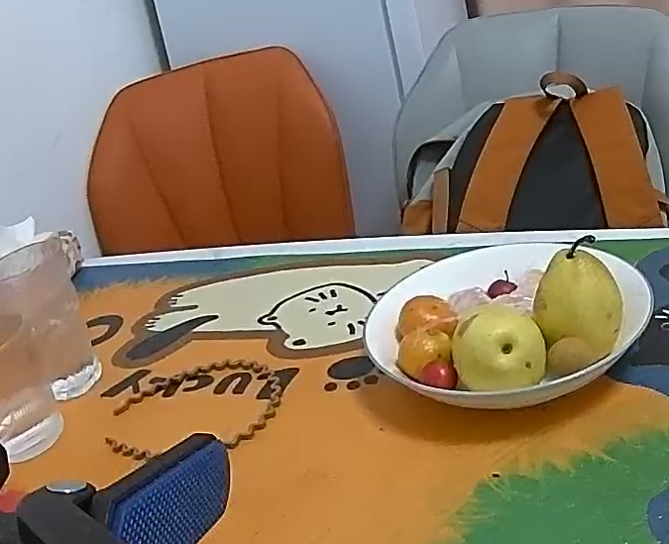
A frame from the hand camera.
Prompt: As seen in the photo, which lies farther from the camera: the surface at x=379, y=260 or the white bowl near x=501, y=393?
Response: The surface at x=379, y=260

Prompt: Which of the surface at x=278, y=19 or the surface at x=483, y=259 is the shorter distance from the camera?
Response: The surface at x=483, y=259

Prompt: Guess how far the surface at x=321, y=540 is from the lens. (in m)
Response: 0.411 meters

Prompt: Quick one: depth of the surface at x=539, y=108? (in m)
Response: 0.974 meters

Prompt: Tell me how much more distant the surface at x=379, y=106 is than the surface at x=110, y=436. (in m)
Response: 0.787 meters

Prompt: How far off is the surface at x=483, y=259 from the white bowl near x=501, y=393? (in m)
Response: 0.194 meters

